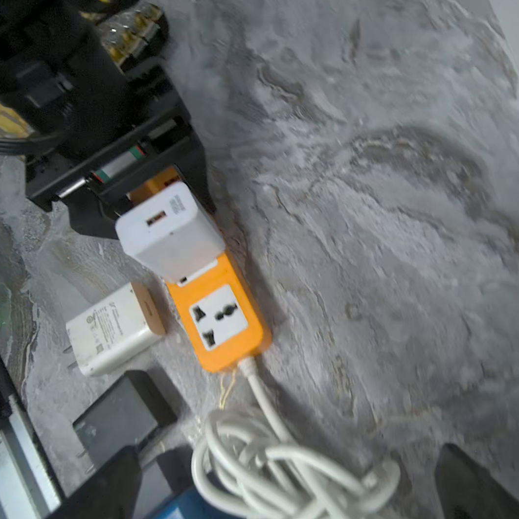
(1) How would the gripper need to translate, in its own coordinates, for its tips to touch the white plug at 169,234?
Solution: 74 millimeters left, 24 millimeters up and 121 millimeters forward
